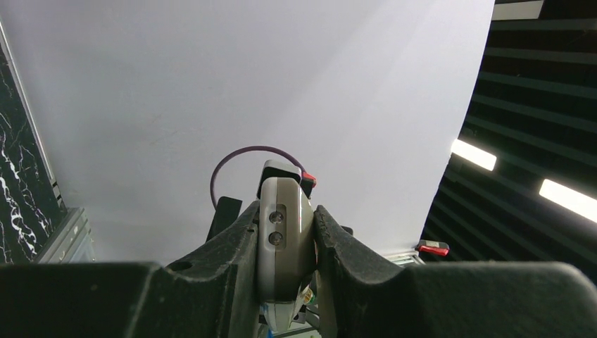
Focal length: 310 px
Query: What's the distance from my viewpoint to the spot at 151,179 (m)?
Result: 0.689
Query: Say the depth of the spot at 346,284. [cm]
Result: 6.2
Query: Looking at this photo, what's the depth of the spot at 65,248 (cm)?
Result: 59.5
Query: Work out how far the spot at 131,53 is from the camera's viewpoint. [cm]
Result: 57.0
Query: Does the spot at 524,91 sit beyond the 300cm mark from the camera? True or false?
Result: False.
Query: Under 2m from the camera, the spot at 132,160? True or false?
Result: True.
